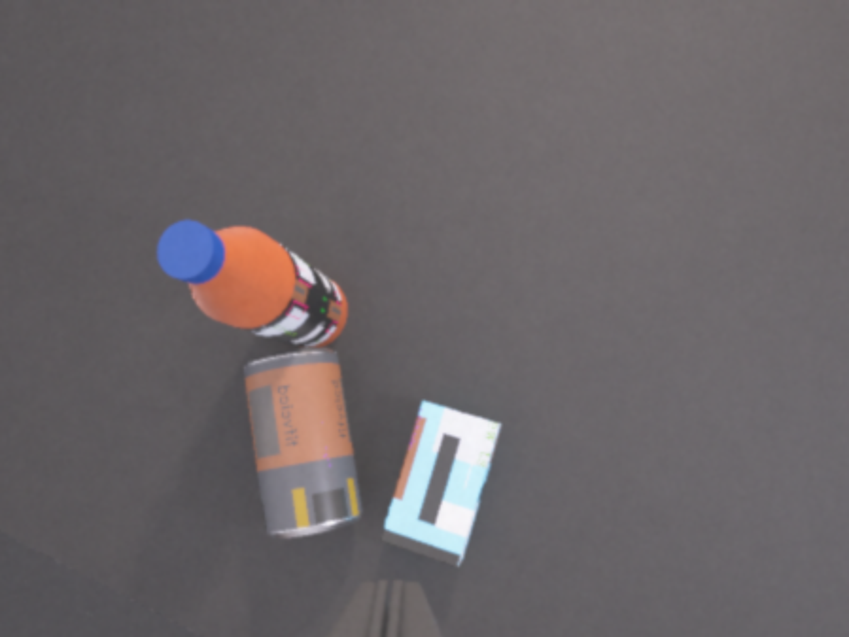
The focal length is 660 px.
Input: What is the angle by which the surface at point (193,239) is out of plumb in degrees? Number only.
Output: 90
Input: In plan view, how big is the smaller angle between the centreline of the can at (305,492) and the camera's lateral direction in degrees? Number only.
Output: 80
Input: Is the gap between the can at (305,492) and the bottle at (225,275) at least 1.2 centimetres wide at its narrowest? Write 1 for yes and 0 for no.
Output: 0
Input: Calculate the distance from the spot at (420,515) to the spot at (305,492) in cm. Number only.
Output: 7.9
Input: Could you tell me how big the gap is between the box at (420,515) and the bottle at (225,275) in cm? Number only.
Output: 8.8
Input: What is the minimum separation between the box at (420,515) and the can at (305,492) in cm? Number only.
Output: 1.8
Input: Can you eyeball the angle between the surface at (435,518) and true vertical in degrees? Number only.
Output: 90
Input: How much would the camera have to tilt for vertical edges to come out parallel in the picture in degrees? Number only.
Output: 76
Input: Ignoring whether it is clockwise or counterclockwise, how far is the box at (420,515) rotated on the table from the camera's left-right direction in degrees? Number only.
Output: 73
